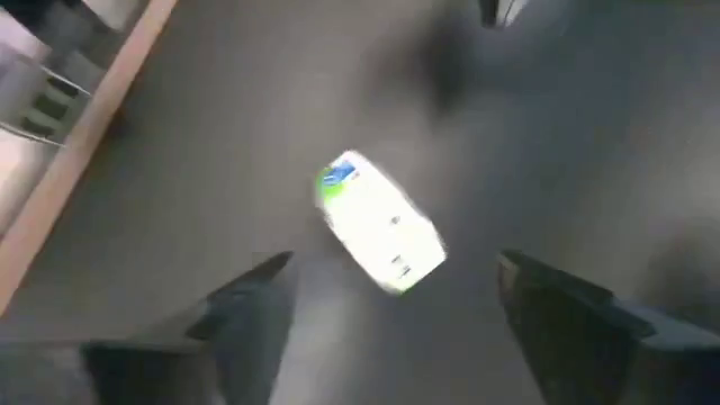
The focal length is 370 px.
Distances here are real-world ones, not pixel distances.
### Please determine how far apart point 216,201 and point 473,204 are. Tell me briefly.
About 18.8 centimeters.

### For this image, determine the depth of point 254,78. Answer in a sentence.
It's about 27.7 centimeters away.

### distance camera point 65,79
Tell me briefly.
Somewhere near 23.6 centimeters.

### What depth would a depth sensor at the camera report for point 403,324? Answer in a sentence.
I'd estimate 25.9 centimeters.

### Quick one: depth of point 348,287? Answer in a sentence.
That's 26.2 centimeters.

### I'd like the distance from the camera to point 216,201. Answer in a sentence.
The camera is 26.9 centimeters from point 216,201.

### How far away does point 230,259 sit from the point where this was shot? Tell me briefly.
26.5 centimeters from the camera.

